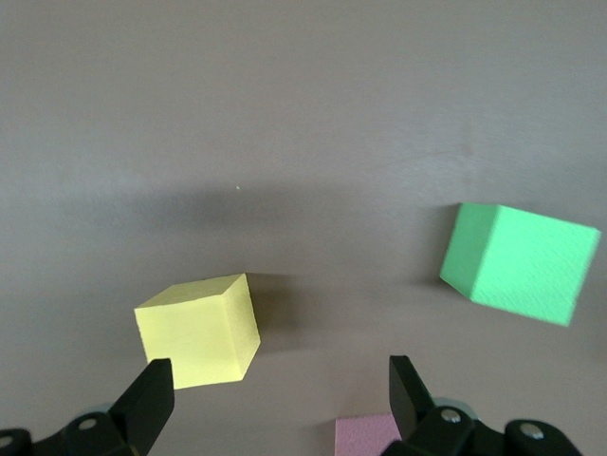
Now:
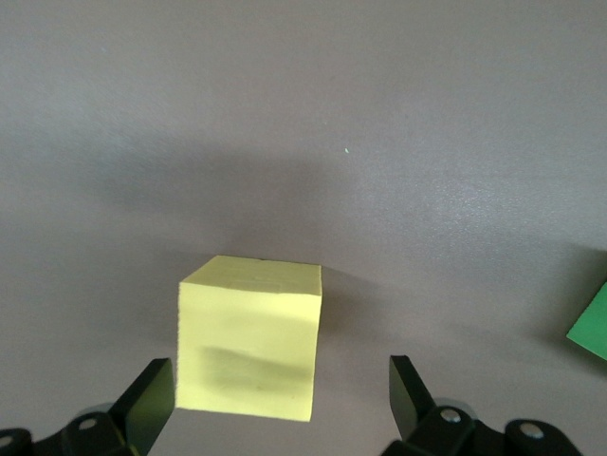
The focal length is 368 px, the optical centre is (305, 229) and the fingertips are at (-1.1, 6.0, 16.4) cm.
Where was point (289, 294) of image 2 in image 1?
[202, 299]
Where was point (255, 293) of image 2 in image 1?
[181, 303]
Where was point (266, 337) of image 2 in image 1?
[197, 331]
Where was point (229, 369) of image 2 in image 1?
[180, 358]
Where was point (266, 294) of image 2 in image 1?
[188, 303]
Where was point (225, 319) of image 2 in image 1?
[168, 326]
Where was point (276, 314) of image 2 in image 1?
[198, 314]
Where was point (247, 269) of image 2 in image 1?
[186, 289]
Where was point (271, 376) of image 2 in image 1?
[209, 356]
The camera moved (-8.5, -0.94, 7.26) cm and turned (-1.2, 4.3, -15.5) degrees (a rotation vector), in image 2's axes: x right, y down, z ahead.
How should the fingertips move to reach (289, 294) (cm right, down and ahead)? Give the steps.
Same point in image 1: (202, 299)
Lens distortion: small
With the camera's turn undone = (202, 299) rotated by (1.2, -4.3, 15.5) degrees = (158, 258)
Disparity in x = 158 - 289 = -131 px
Pixels from centre = 158 - 305 = -147 px
Depth = (focal length · move right - pixels from centre · move ahead) / disparity = (368 · (-8.5) - (-147) · 7.26) / (-131) = (-3128 - (-1067.22)) / (-131) = -2060.78 / (-131) = 15.7 cm
Right of the camera = (x - centre x) · depth / focal length = (289 - 305) · 15.7 / 368 = -0.7 cm
Down from the camera = (y - centre y) · depth / focal length = (294 - 229) · 15.7 / 368 = 2.8 cm
From the fingertips = (right, down, depth) - fingertips = (-0.7, 2.8, 15.7) - (-1.1, 6.0, 16.4) = (0.4, -3.2, -0.7) cm
Is that point where the fingertips would close? no
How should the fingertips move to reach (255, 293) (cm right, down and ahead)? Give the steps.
Same point in image 1: (181, 303)
Lens distortion: small
With the camera's turn undone = (181, 303) rotated by (1.2, -4.3, 15.5) degrees = (135, 257)
Disparity in x = 135 - 255 = -120 px
Pixels from centre = 135 - 305 = -170 px
Depth = (focal length · move right - pixels from centre · move ahead) / disparity = (368 · (-8.5) - (-170) · 7.26) / (-120) = (-3128 - (-1234.2)) / (-120) = -1893.8 / (-120) = 15.8 cm
Right of the camera = (x - centre x) · depth / focal length = (255 - 305) · 15.8 / 368 = -2.1 cm
Down from the camera = (y - centre y) · depth / focal length = (293 - 229) · 15.8 / 368 = 2.7 cm
From the fingertips = (right, down, depth) - fingertips = (-2.1, 2.7, 15.8) - (-1.1, 6.0, 16.4) = (-1.0, -3.3, -0.6) cm
Is that point where the fingertips would close? no
